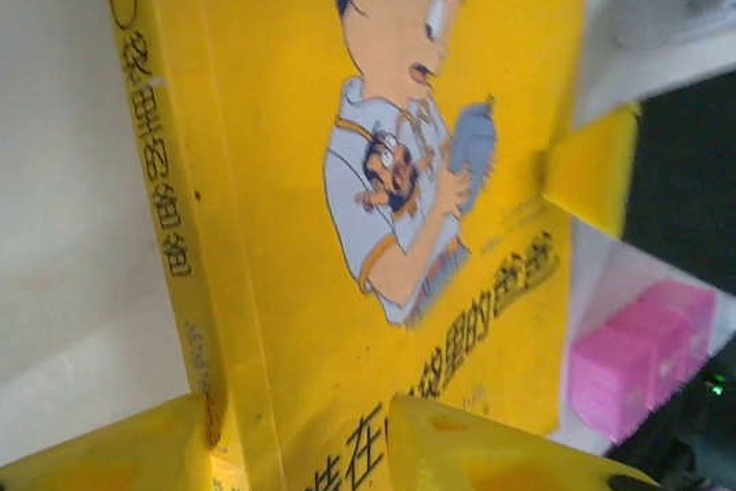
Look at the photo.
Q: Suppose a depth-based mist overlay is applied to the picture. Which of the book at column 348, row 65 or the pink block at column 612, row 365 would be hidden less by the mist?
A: the book
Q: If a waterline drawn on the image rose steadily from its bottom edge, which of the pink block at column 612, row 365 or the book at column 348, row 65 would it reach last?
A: the book
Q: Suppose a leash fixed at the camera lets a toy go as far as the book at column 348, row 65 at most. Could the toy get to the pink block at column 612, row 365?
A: no
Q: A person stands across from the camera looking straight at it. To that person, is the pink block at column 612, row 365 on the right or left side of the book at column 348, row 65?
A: left
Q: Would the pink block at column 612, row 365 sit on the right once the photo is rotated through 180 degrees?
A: no
